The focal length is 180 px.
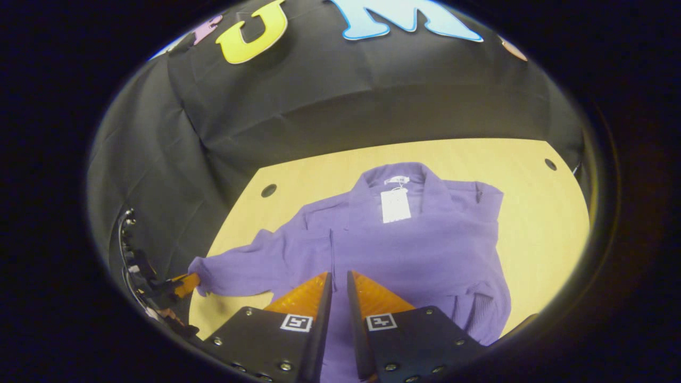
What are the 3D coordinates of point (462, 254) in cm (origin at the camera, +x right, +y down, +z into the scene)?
(16.6, 9.1, 17.7)

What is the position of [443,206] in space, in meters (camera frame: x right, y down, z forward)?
(0.170, 0.020, 0.247)

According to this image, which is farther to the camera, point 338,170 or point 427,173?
point 338,170

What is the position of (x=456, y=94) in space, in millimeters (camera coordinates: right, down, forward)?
(291, -291, 284)

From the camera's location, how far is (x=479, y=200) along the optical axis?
0.216 m

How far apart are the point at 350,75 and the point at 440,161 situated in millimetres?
326

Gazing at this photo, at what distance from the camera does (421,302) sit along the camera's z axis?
0.156 metres

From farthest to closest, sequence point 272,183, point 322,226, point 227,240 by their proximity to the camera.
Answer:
point 272,183 → point 227,240 → point 322,226

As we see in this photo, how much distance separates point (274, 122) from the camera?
477mm

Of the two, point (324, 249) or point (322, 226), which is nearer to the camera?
point (324, 249)

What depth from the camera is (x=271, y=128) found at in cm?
49.9

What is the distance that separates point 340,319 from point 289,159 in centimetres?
58.4

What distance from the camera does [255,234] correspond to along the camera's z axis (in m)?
0.370

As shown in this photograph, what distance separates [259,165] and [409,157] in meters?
0.587

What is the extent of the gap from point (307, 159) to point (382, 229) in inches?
15.65

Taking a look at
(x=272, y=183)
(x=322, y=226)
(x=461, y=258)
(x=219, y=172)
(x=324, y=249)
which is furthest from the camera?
(x=219, y=172)

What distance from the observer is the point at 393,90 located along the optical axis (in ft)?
1.077

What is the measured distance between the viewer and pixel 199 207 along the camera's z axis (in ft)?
2.297

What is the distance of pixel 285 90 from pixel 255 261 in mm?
497

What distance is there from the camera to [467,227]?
194 millimetres

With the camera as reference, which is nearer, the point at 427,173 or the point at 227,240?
the point at 427,173

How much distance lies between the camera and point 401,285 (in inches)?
7.35

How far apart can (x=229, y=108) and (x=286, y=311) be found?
0.692 metres
